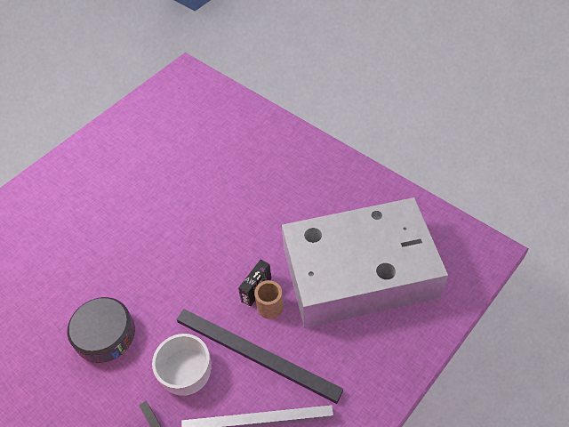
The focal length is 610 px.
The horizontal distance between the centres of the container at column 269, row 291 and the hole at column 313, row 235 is 10 centimetres.
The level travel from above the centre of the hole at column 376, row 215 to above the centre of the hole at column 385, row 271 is 9 centimetres.
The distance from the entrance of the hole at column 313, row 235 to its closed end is 3 centimetres.
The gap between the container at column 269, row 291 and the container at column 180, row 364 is 9 centimetres.
